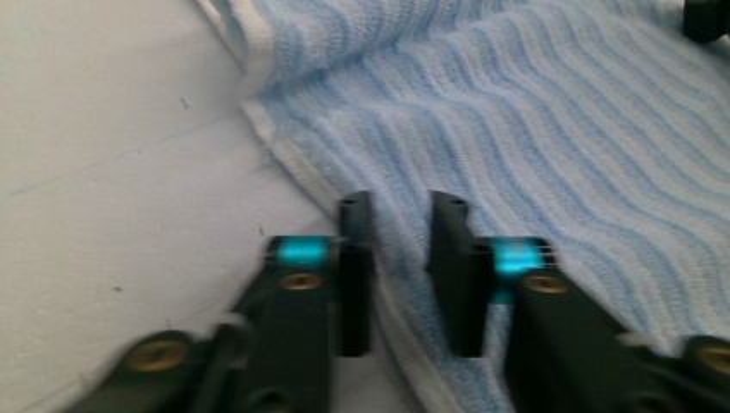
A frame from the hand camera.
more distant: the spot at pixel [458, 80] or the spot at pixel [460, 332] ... spot at pixel [458, 80]
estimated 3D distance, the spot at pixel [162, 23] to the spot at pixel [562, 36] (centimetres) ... 18.2
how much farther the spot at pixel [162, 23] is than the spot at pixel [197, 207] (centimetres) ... 3.7
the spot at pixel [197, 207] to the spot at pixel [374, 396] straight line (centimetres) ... 7.3
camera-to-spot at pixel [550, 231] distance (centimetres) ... 11.1
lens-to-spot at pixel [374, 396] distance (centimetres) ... 9.5
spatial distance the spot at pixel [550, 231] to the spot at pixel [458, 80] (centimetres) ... 7.8
